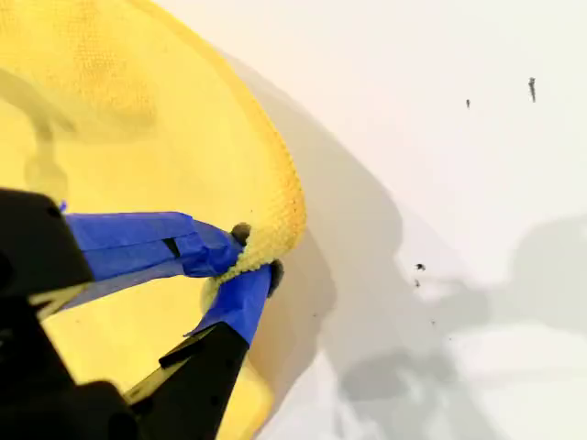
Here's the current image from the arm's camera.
Question: Where along the depth axis is point (317, 218), counting from the camera?
Options: 59.2cm | 20.2cm | 41.3cm | 28.9cm
Answer: 20.2cm

Question: What's the range from the camera to point (324, 163)?
Options: 10.1cm | 19.5cm
Answer: 19.5cm

